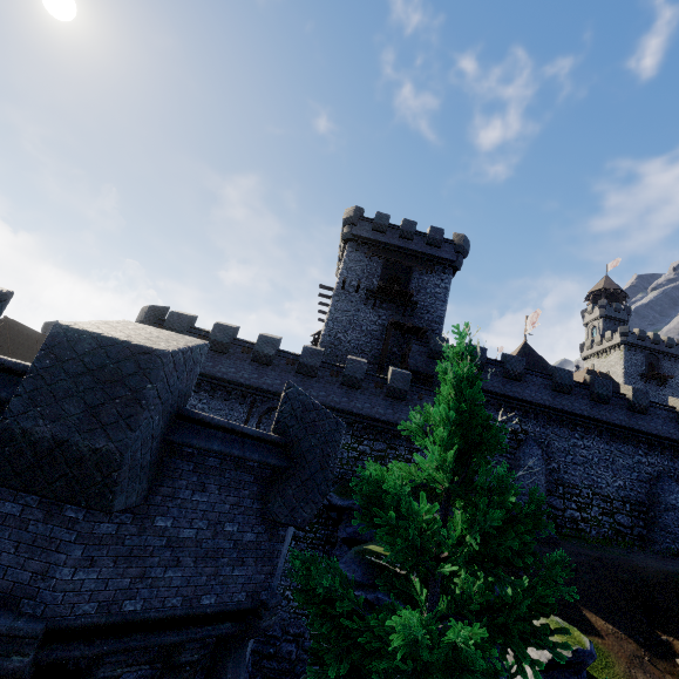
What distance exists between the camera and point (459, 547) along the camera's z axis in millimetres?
5686

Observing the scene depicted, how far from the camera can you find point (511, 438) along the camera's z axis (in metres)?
27.4

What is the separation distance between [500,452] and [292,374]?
62.0 ft

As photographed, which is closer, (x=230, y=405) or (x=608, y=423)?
(x=230, y=405)

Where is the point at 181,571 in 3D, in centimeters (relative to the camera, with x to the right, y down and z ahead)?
(-215, 316, 515)

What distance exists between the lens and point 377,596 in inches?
476

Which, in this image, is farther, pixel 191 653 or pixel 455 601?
pixel 455 601

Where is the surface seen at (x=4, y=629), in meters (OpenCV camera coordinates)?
(-3.33, 2.89, 3.80)

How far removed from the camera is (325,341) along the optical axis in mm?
30708

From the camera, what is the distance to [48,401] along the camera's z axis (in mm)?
4110

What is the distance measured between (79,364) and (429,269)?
31.9 meters

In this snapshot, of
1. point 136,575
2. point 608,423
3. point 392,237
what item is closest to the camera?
point 136,575

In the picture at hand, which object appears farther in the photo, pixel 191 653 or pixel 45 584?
pixel 191 653

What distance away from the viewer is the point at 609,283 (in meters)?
76.9

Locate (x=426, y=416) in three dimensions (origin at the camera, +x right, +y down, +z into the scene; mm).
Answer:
(1684, 1498, 7199)

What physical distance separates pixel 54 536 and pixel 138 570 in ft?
3.52

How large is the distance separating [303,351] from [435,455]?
62.6 feet

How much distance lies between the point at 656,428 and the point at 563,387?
7.72 meters

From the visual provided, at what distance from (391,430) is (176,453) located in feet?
66.9

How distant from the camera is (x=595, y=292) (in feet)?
251

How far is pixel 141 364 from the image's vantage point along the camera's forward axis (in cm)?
430

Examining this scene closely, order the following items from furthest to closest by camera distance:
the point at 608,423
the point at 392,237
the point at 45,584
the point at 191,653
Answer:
the point at 392,237 → the point at 608,423 → the point at 191,653 → the point at 45,584

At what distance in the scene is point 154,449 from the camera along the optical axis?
468cm
